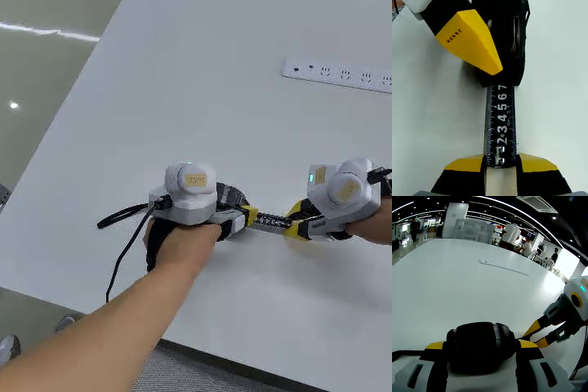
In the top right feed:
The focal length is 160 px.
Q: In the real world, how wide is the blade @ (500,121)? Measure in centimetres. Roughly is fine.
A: Approximately 2 cm.
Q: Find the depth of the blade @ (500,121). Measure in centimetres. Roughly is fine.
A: Approximately 12 cm.
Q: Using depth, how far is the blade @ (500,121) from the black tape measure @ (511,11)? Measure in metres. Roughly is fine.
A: Approximately 0.08 m.
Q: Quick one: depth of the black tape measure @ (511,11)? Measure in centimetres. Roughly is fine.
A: Approximately 12 cm.
